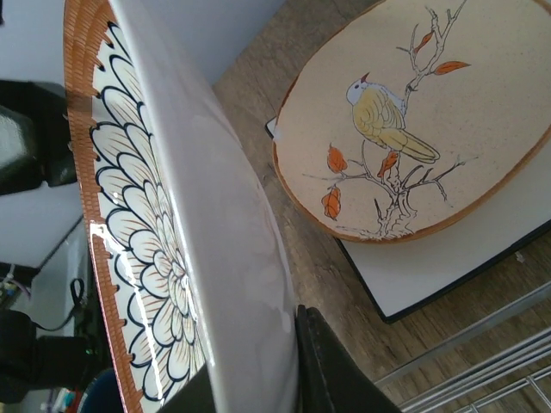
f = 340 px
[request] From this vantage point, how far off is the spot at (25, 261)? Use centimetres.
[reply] 71.2
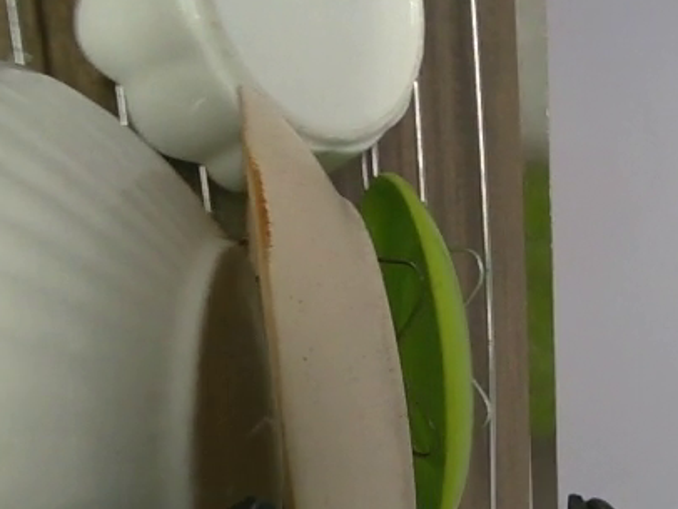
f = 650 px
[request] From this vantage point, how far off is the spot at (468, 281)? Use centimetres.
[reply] 43.5
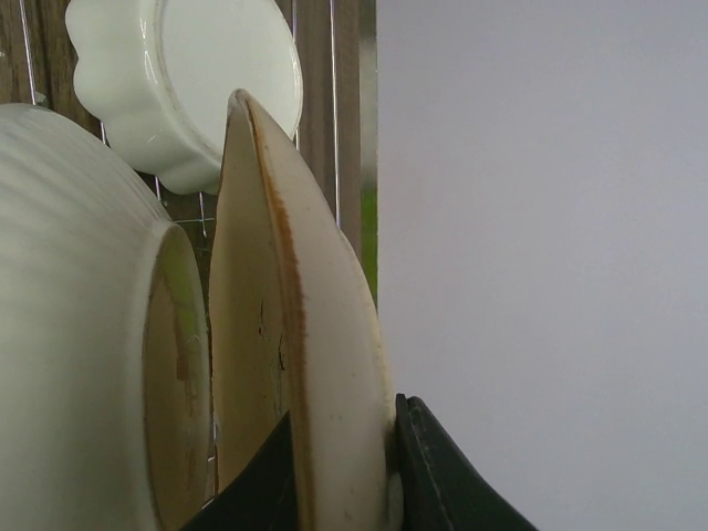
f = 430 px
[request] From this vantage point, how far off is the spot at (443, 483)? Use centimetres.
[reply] 5.7
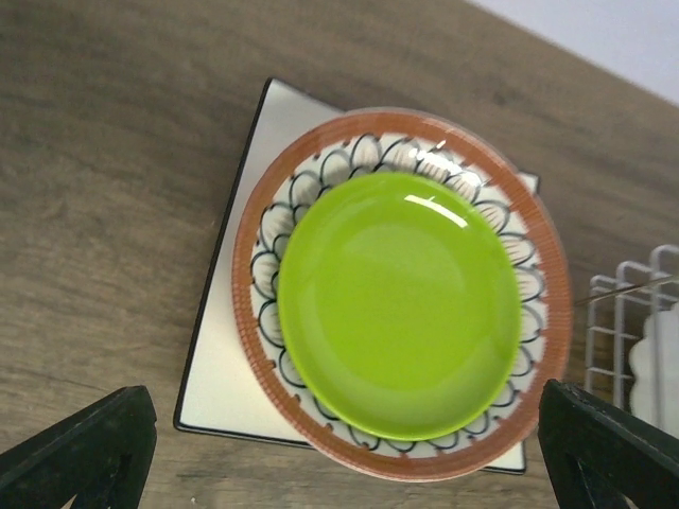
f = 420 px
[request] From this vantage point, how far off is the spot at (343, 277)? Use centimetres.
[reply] 23.7
